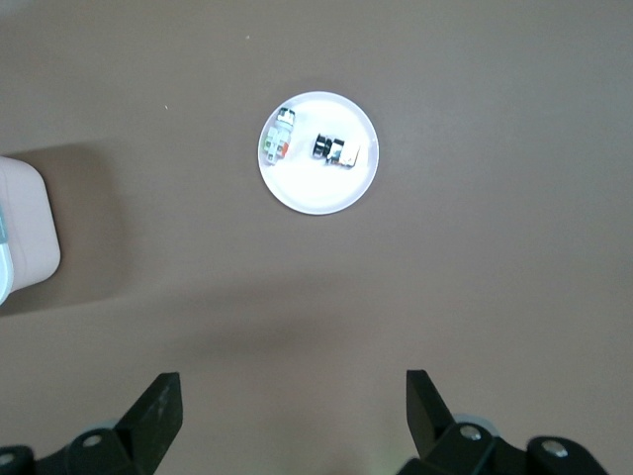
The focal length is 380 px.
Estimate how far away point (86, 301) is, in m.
0.63
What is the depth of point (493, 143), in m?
0.59
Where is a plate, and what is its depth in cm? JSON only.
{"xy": [311, 185], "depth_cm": 60.3}
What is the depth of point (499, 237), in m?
0.60
